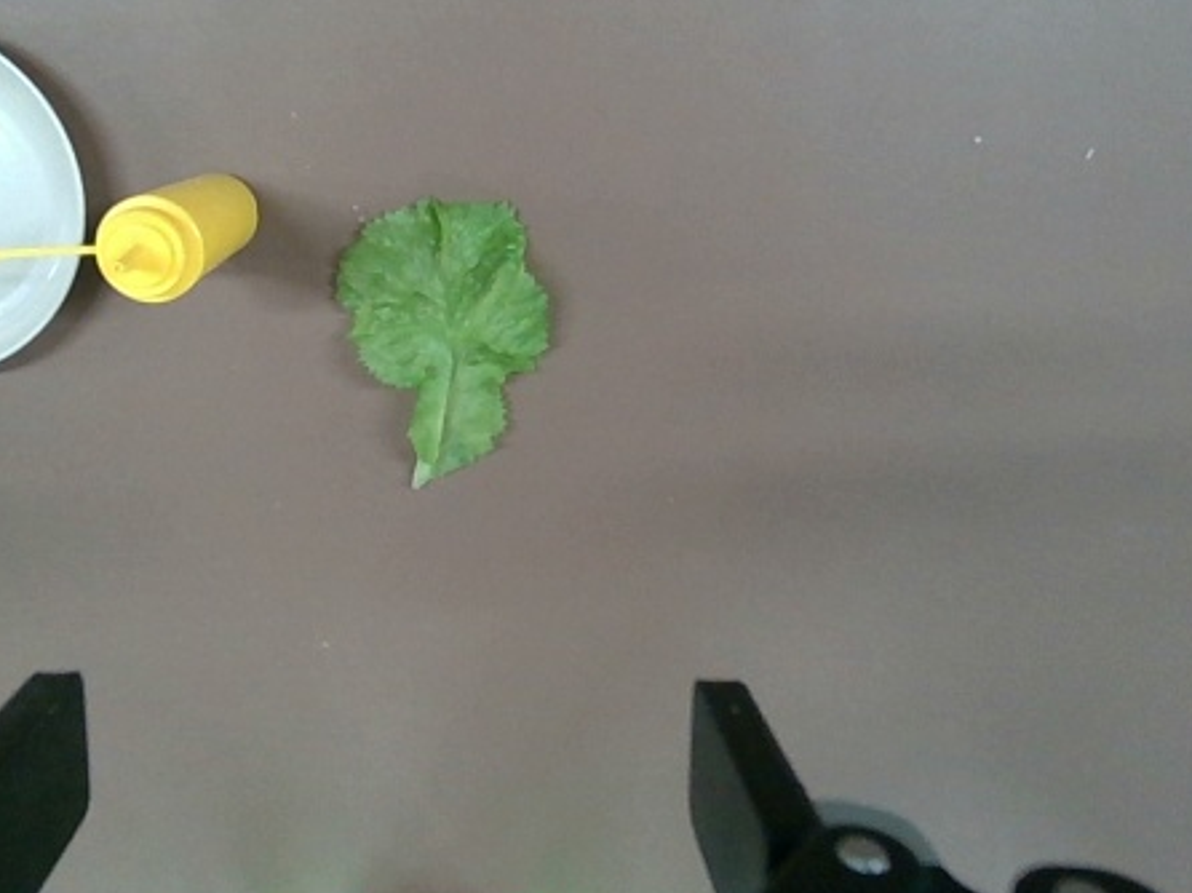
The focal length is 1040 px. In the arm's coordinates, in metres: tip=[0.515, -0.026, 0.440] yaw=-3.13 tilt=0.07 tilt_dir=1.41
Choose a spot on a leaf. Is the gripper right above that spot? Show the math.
Leaf: pixel (444, 303)
Spot straight below the gripper: (448, 292)
Error right in the picture ≈ -0.002 m
Error up in the picture ≈ -0.006 m
Picture right, in the arm's axes = (cos(yaw), sin(yaw)) = (cos(-3.13), sin(-3.13)) = (-1.000, -0.012)
Picture up, in the arm's axes = (-sin(yaw), cos(yaw)) = (0.012, -1.000)
Move = error right · picture right + error up · picture up = -0.002 · (-1.000, -0.012) + (-0.006) · (0.012, -1.000) = (0.002, 0.006) m
New position = tip + move = (0.515, -0.026) + (0.002, 0.006) = (0.517, -0.020) m
Distance to move = √(0.002² + 0.006²) = 0.006 m
Lined up (within 0.02 m)? 0.006 < 0.02, so yes
